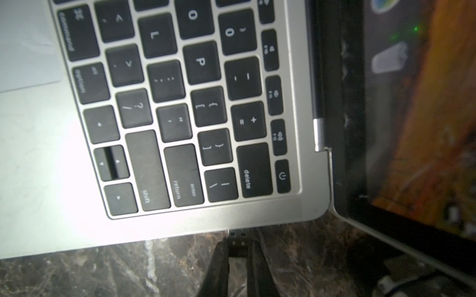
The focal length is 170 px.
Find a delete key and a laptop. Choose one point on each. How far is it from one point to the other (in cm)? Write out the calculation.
Delete key: pixel (253, 169), depth ≈ 8.0 cm
Laptop: pixel (38, 154), depth ≈ 8.2 cm
Gap across the image ≈ 10.6 cm
Depth gap = 8.2 − 8.0 = 0.2 cm
Total distance = √(gap across the image² + depth gap²) = √(10.6² + 0.2²) = 10.6 cm
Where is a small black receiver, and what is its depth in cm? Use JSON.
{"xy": [237, 238], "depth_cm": 9.3}
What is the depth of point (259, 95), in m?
0.075
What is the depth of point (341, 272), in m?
0.104
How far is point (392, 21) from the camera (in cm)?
6.7
